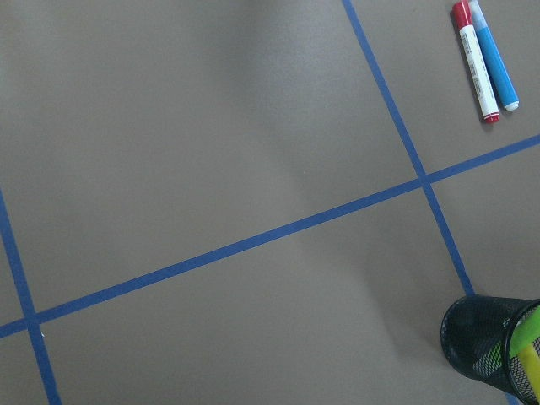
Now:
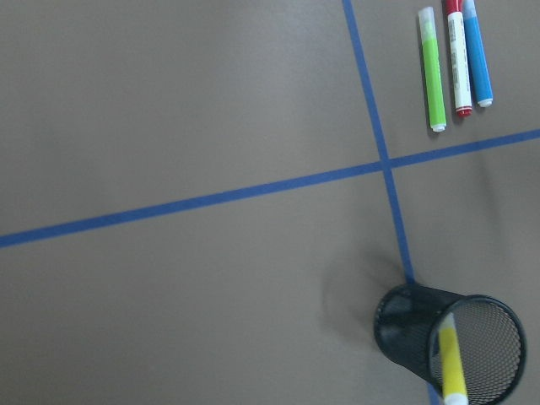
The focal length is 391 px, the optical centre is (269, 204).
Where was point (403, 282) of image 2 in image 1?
[463, 294]
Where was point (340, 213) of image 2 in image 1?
[388, 235]
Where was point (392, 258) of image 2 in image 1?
[448, 272]
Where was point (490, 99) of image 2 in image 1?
[516, 102]
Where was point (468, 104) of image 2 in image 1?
[495, 110]
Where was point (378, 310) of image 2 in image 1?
[442, 325]
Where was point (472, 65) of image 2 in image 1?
[492, 73]
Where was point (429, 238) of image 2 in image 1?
[481, 246]
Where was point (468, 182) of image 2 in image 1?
[510, 186]
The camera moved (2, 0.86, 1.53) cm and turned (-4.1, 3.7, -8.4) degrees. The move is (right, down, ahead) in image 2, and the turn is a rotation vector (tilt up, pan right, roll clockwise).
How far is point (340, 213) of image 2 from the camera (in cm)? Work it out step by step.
In image 1: (388, 235)
Lens distortion: small
Corrected for the turn = (388, 235) rotated by (4.1, -3.7, 8.4) degrees = (357, 222)
Shift in x = 357 - 340 = 17 px
Pixels from centre = 357 - 269 = 88 px
Depth = (focal length · move right - pixels from centre · move ahead) / shift = (391 · 2 - 88 · 1.53) / 17 = (782 - 134.64) / 17 = 647.36 / 17 = 38.1 cm
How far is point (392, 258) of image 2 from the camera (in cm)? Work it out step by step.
In image 1: (448, 272)
Lens distortion: small
Corrected for the turn = (448, 272) rotated by (4.1, -3.7, 8.4) degrees = (407, 265)
Shift in x = 407 - 392 = 15 px
Pixels from centre = 407 - 269 = 138 px
Depth = (focal length · move right - pixels from centre · move ahead) / shift = (391 · 2 - 138 · 1.53) / 15 = (782 - 211.14) / 15 = 570.86 / 15 = 38.1 cm
